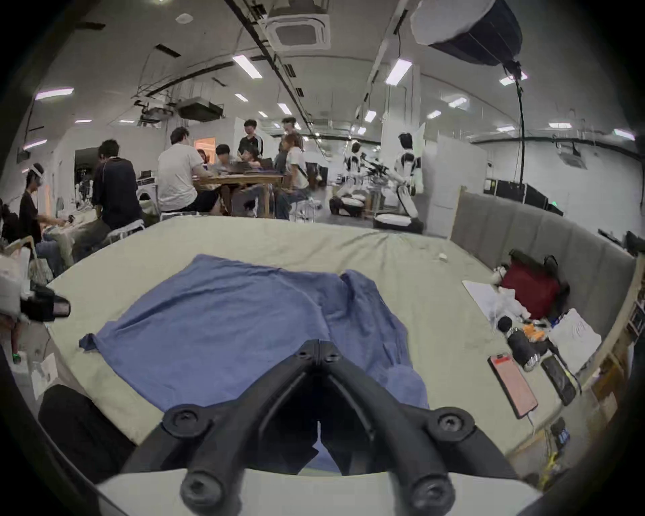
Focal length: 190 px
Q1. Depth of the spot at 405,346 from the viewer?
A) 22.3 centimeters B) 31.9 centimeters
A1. B

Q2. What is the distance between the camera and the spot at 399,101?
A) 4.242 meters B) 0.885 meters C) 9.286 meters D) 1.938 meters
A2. A

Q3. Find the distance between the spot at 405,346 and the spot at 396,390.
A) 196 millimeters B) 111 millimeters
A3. B

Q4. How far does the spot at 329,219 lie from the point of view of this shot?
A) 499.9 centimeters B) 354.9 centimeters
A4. B

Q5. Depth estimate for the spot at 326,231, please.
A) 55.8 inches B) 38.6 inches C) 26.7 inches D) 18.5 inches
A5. B

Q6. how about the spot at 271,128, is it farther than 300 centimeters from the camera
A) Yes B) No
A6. A

